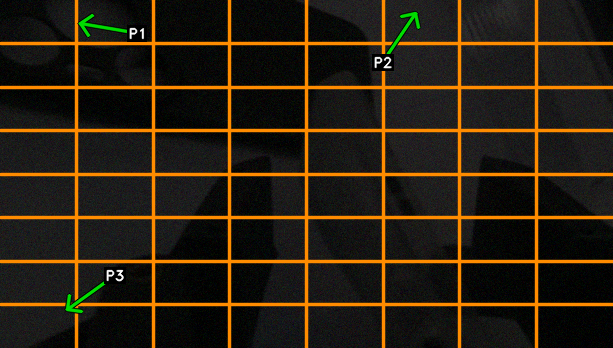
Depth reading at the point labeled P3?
5.7 in
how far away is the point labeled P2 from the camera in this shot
11.4 in
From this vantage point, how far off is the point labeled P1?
6.7 in
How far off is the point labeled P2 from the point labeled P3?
9.9 in
